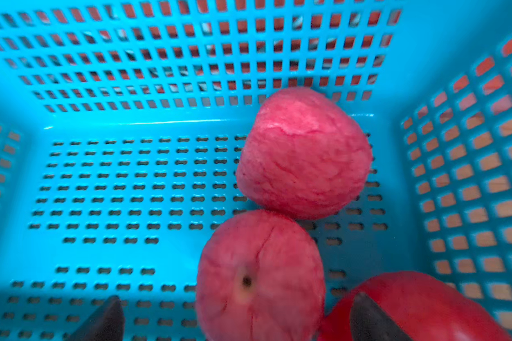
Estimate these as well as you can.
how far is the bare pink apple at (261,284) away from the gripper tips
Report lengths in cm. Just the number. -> 2
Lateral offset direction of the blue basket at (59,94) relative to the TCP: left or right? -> left
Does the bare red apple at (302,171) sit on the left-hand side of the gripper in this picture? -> Nope
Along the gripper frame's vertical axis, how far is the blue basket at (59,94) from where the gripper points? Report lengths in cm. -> up: 3
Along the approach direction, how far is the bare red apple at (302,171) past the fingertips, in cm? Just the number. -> 5
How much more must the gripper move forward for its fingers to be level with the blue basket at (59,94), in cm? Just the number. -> 14
